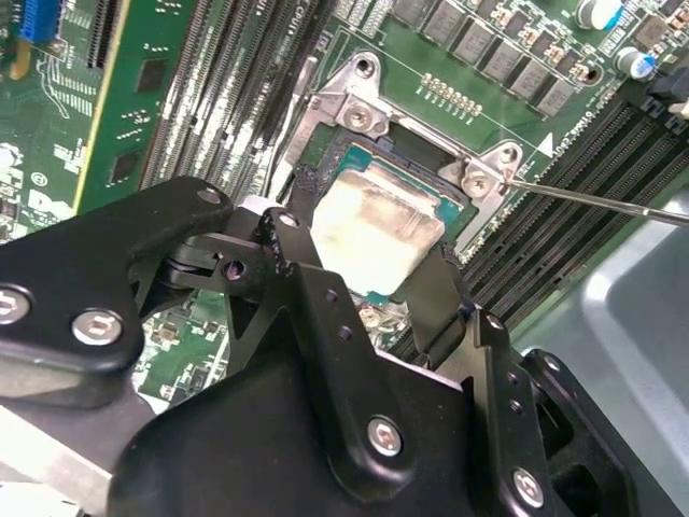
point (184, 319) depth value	18.8 cm
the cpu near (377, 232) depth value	15.1 cm
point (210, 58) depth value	12.5 cm
